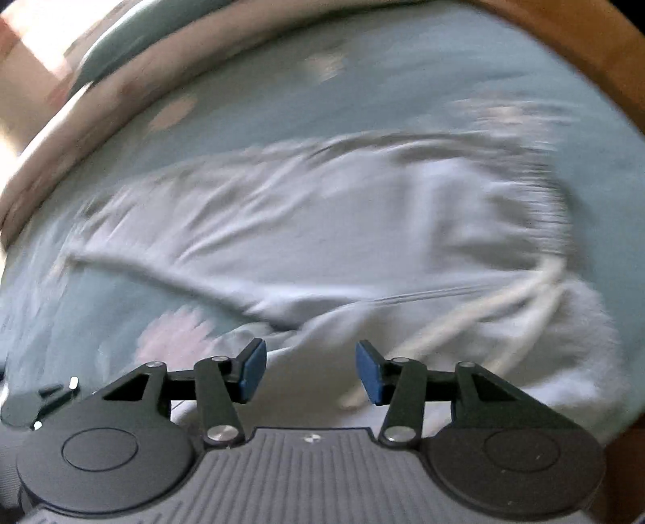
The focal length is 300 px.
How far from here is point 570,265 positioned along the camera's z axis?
0.22 meters

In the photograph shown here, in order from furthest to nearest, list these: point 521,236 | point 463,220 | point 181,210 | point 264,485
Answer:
1. point 181,210
2. point 463,220
3. point 521,236
4. point 264,485

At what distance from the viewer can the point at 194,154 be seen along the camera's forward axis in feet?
1.56

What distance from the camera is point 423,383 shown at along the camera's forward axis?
79 millimetres

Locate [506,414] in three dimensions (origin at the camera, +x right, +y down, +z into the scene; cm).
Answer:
(4.5, 3.2, 5.5)

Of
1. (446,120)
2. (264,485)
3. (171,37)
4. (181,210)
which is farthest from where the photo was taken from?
(171,37)

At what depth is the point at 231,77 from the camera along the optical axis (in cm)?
58.0

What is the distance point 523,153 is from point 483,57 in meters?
0.30

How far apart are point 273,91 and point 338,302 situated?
1.447ft

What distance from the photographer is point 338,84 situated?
443 mm

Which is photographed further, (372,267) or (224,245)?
(224,245)

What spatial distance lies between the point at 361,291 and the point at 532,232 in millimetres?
188

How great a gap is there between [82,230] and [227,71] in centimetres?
51.3

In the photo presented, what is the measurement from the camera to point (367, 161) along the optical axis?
345mm

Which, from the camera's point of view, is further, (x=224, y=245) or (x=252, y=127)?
(x=252, y=127)

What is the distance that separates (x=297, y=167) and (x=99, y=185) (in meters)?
0.55

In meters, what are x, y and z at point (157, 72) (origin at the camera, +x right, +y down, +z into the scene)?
(-0.423, -0.550, 0.586)

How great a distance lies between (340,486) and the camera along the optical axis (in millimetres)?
41

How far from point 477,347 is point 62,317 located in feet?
2.21

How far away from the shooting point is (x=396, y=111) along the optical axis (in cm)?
38.0

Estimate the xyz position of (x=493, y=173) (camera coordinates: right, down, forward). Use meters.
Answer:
(0.203, -0.119, 0.287)

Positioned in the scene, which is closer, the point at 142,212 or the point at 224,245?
the point at 224,245

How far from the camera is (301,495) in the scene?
0.04 metres
